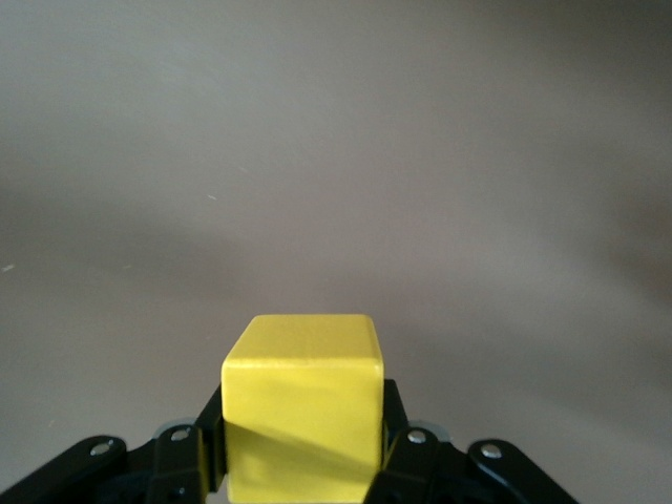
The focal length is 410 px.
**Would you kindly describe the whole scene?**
A yellow block with rounded edges sits between the black fingers of a gripper at the bottom of the photo. Behind it is a plain, greyish surface with soft shadows and a few tiny pale specks. Nothing else stands out in the scene.

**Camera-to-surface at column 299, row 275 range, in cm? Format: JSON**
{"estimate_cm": 33.4}

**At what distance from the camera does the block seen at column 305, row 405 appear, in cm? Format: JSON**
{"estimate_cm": 12.8}

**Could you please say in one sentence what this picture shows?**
A black gripper is holding a yellow block in front of a plain greyish surface.

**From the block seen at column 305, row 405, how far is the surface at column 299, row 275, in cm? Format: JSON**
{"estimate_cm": 20.9}

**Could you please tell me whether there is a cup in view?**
No, there is no cup in view.

